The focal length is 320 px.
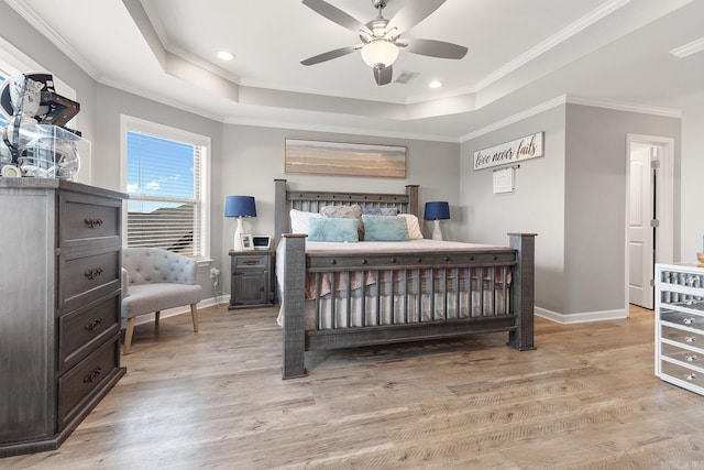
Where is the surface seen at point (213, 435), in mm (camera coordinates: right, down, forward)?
(-689, 999, 1609)

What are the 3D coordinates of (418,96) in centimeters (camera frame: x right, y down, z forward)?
(86, -180, 418)

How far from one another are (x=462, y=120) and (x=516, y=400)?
3520 millimetres

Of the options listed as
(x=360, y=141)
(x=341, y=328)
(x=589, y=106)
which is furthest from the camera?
(x=360, y=141)

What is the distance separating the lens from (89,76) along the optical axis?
9.86ft

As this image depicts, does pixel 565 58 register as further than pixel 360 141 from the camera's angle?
No

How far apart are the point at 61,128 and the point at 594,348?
13.4 feet

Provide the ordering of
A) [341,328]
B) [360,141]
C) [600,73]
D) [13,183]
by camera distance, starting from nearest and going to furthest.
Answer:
[13,183] < [341,328] < [600,73] < [360,141]

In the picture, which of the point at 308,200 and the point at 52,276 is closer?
the point at 52,276

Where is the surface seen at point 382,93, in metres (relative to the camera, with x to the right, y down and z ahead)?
(0.38, -1.80, 4.08)

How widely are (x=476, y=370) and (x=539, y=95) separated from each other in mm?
2916

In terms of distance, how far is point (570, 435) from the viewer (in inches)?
63.5

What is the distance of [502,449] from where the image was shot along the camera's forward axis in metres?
1.51

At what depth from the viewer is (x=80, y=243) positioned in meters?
1.68

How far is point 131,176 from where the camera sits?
346 cm

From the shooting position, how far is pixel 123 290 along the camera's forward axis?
2.60 m

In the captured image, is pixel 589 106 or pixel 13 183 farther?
pixel 589 106

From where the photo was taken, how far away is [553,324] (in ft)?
11.4

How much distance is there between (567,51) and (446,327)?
8.33 ft

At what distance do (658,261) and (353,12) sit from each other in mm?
4500

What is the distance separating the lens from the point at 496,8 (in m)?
2.42

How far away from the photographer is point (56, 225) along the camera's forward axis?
4.83 ft

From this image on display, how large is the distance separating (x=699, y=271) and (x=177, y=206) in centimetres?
473
